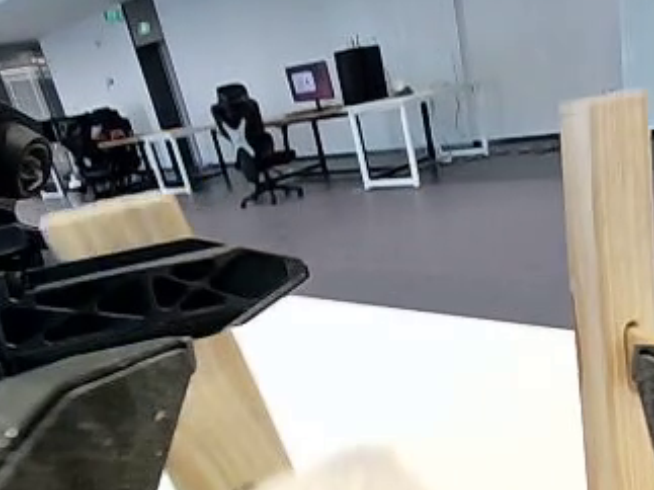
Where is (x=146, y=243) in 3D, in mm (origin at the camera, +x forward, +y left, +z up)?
(236, 64, -1)

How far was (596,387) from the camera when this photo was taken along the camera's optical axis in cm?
19.0

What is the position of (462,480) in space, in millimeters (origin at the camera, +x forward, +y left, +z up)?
(359, -83, -146)

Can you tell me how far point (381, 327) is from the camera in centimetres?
62.2

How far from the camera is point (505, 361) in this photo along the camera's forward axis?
0.487 m

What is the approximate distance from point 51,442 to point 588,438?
0.602 feet

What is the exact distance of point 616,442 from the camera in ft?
0.636

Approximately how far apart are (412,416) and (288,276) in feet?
0.920

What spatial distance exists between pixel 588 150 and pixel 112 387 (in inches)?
5.68

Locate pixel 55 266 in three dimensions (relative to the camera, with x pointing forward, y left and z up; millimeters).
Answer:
(210, 84, -8)

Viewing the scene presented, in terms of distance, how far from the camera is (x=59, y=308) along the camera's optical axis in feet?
0.630

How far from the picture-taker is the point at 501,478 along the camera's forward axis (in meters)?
0.353

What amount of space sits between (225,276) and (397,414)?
289 mm

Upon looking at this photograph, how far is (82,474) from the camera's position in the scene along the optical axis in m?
0.077

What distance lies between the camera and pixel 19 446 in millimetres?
70

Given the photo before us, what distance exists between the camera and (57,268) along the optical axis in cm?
20.8
